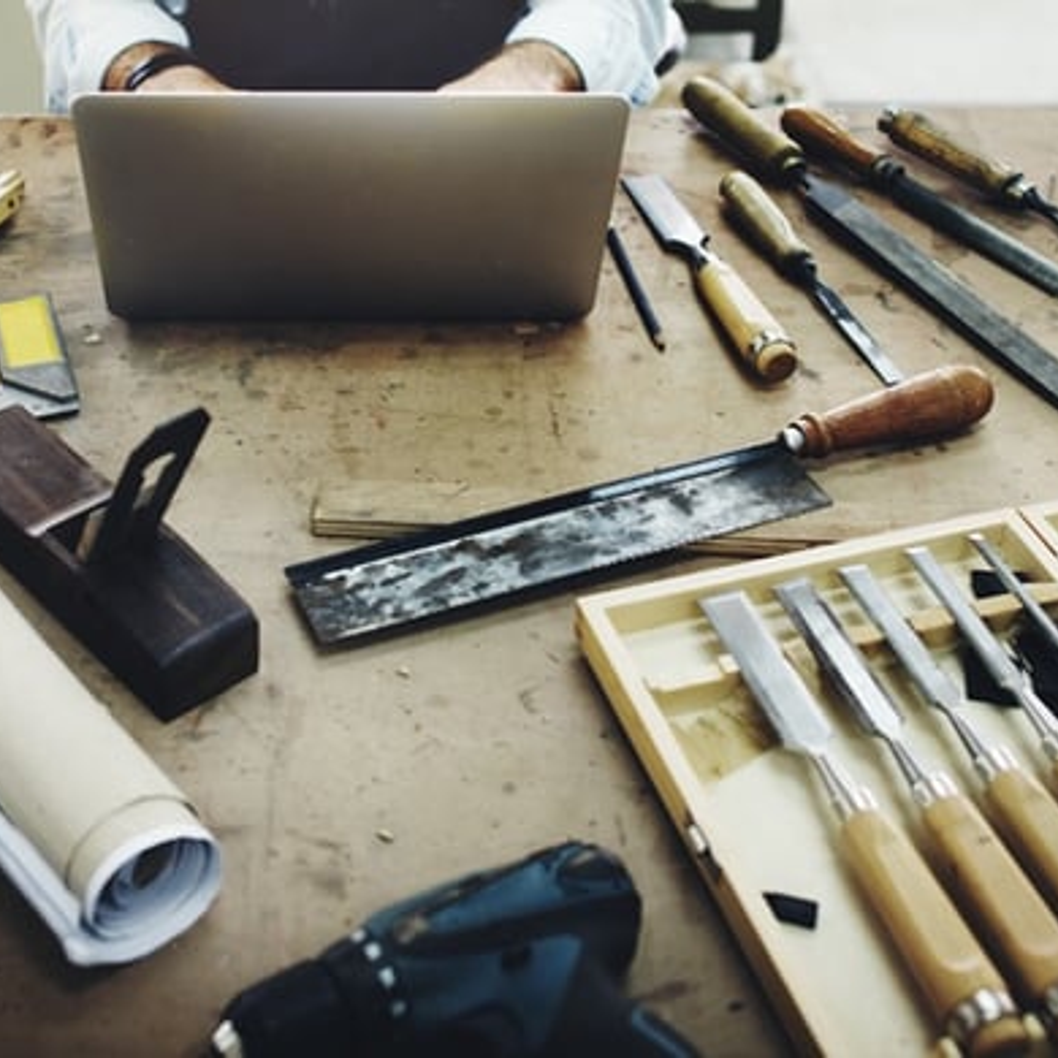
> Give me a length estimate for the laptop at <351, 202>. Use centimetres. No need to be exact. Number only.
32
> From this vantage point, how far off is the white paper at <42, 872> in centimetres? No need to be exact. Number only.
76
